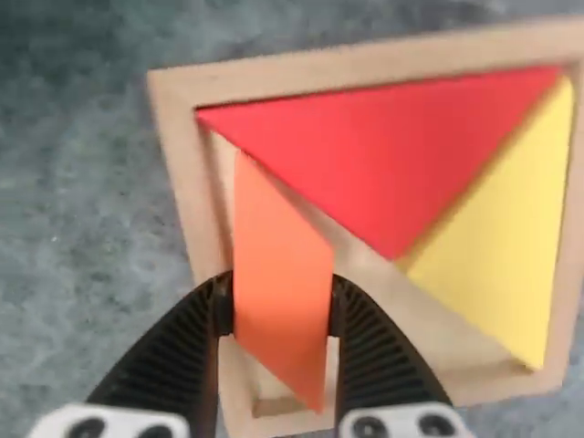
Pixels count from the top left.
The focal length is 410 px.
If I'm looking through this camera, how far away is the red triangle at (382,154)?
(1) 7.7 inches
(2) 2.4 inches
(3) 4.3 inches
(3)
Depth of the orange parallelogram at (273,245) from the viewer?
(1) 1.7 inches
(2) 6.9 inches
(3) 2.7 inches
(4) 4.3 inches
(4)
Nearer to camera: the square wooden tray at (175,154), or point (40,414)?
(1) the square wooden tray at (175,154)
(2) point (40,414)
(1)
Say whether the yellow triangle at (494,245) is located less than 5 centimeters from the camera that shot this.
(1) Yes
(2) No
(2)
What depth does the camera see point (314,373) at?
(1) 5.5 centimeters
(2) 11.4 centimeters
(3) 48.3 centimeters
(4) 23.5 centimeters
(2)
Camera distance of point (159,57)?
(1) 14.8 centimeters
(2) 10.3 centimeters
(2)
